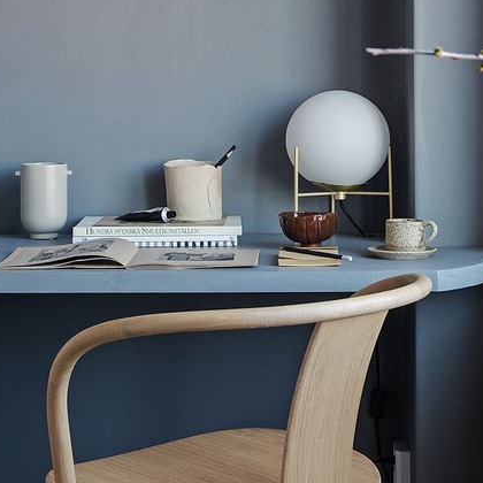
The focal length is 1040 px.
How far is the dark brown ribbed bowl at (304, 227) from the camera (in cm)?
210.7
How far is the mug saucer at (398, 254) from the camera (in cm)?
202.3
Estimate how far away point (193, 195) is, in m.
2.223
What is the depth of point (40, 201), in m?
2.244
